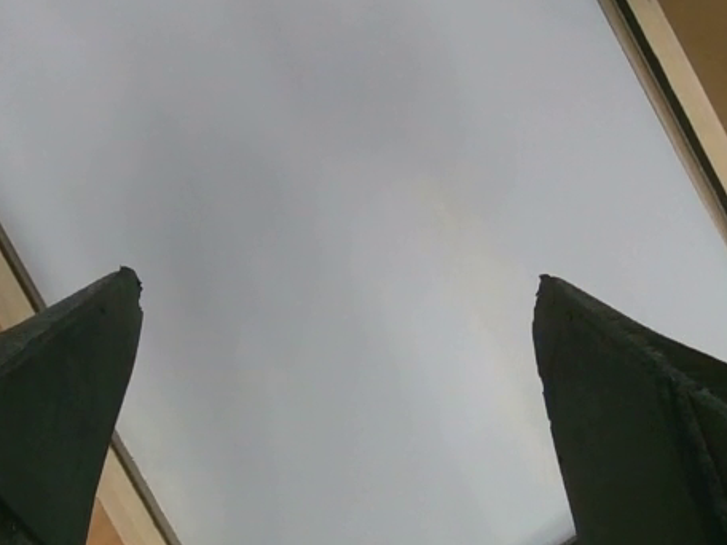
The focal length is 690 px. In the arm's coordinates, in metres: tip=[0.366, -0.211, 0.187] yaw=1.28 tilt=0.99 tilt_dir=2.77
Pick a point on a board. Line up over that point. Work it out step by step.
Board: pixel (255, 72)
Spot straight below the gripper: (292, 282)
Error right in the picture ~ -0.018 m
Error up in the picture ~ 0.098 m
Picture right, in the arm's axes = (cos(yaw), sin(yaw)) = (cos(1.28), sin(1.28)) = (0.287, 0.958)
Picture up, in the arm's axes = (-sin(yaw), cos(yaw)) = (-0.958, 0.287)
Move = error right * picture right + error up * picture up = -0.018 * (0.287, 0.958) + 0.098 * (-0.958, 0.287) = (-0.099, 0.011) m
New position = tip + move = (0.366, -0.211) + (-0.099, 0.011) = (0.267, -0.200) m
Length of the move = sqrt((-0.099)**2 + 0.011**2) = 0.100 m
Lined up to begin with (within 0.02 m)? 0.100 >= 0.02, so no
